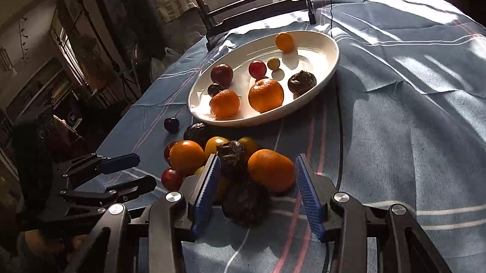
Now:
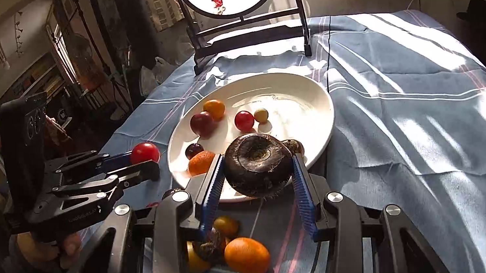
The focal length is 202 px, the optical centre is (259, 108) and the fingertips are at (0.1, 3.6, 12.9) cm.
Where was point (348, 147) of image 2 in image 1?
[356, 79]
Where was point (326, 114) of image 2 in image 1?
[332, 53]
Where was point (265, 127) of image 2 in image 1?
[278, 74]
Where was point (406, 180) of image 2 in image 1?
[412, 95]
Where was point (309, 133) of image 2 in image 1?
[318, 70]
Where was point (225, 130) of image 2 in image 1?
[242, 80]
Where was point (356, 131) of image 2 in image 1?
[362, 67]
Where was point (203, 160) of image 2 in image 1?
[225, 96]
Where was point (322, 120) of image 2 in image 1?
[329, 58]
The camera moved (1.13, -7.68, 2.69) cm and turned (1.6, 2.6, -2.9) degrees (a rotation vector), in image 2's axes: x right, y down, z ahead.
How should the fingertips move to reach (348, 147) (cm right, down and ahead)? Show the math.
Same point in image 1: (356, 79)
Lens distortion: too large to triangulate
Estimated depth ≈ 23.2 cm
Right of the camera ≈ 11.3 cm
Down from the camera ≈ 4.9 cm
Offset = (right, down, depth) − fingertips = (11.3, 4.9, 23.2) − (0.1, 3.6, 12.9) = (11.2, 1.3, 10.3) cm
Between the fingers? no
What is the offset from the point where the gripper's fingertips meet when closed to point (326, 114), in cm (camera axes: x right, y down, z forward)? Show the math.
Same point in image 1: (332, 53)
Lens distortion: too large to triangulate
Estimated depth ≈ 25.4 cm
Right of the camera ≈ 8.9 cm
Down from the camera ≈ 0.8 cm
Offset = (right, down, depth) − fingertips = (8.9, 0.8, 25.4) − (0.1, 3.6, 12.9) = (8.8, -2.8, 12.5) cm
Between the fingers? no
